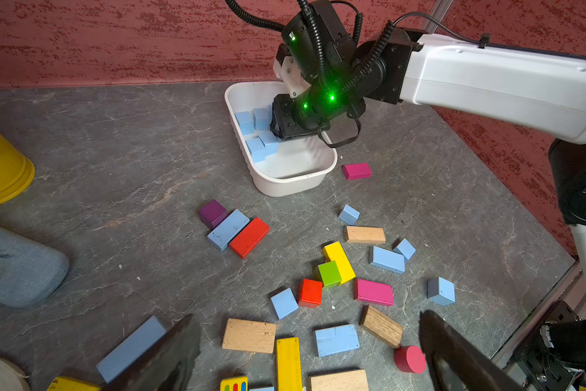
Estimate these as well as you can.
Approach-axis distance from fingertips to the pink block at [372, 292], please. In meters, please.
0.19 meters or so.
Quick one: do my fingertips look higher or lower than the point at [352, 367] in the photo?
In the photo, the fingertips appear higher than the point at [352, 367].
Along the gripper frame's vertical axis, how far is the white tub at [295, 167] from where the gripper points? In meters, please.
The up/down move of the end effector in its own frame that lines it up with the white tub at [295, 167] is 0.07 meters down.
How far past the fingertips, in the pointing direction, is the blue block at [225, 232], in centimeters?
I'd say 22 centimeters.
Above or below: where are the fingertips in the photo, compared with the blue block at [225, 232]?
In the photo, the fingertips are below the blue block at [225, 232].
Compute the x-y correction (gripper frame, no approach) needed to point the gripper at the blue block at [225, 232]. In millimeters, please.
It's 128 millimeters to the left and 110 millimeters down.
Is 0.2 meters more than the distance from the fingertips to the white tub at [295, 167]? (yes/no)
No
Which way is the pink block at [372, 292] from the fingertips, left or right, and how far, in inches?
About 4 inches to the right.
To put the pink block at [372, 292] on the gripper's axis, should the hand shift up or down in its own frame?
In the tool frame, the vertical direction toward the pink block at [372, 292] is down.
